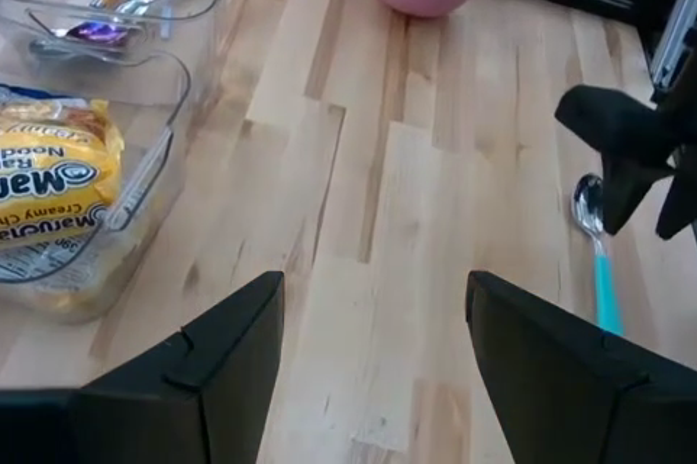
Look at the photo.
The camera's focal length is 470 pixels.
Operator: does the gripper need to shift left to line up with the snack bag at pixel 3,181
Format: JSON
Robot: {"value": true}
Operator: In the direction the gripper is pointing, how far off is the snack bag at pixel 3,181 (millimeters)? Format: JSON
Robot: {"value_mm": 133}
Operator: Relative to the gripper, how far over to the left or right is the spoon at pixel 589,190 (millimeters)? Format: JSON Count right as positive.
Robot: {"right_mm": 224}
